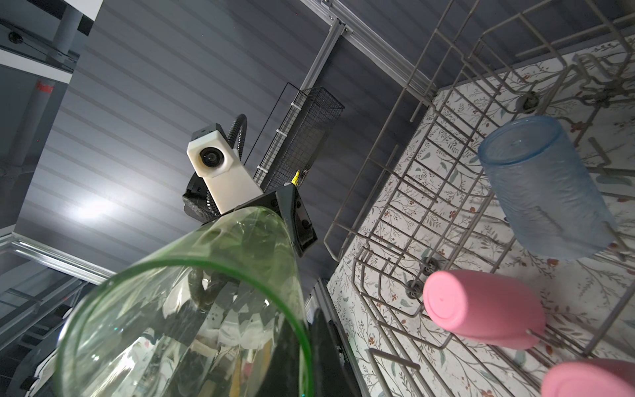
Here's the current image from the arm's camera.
| less depth (point [414, 143] vs point [275, 193]) | Point [275, 193] |
| further back: point [314, 369] or point [129, 242] | Point [129, 242] |
| lens-to-point [94, 189] distance | 66.2cm |
| point [197, 152] camera depth | 20.0cm |
